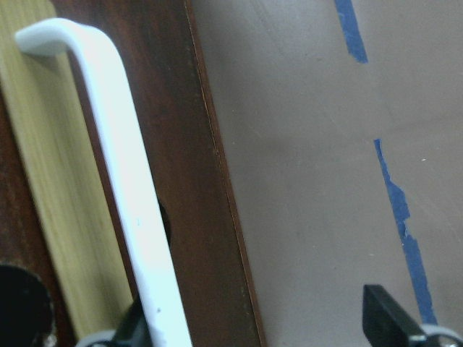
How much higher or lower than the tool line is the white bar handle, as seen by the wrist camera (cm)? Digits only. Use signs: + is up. +11.1
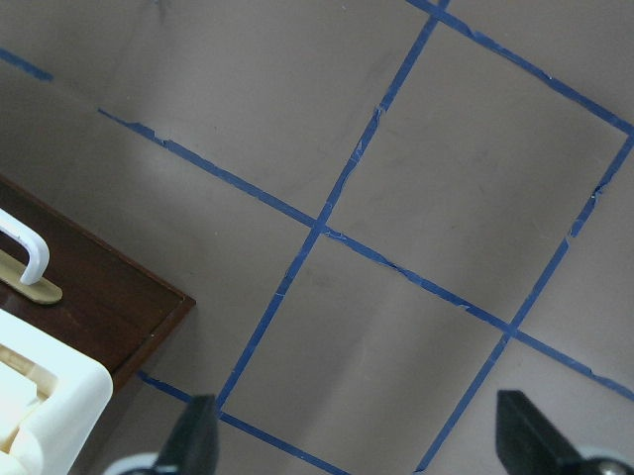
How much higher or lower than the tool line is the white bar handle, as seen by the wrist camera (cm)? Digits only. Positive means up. +4.9
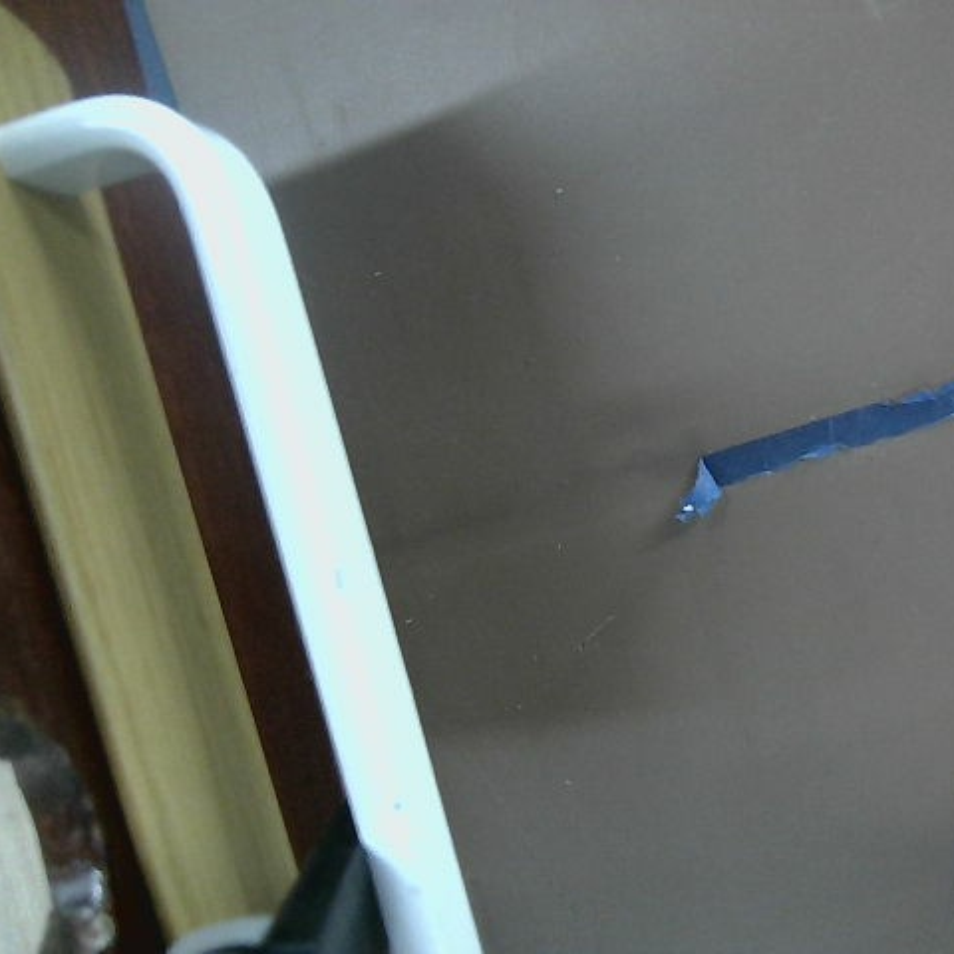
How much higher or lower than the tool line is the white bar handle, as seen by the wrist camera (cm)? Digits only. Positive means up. +10.8
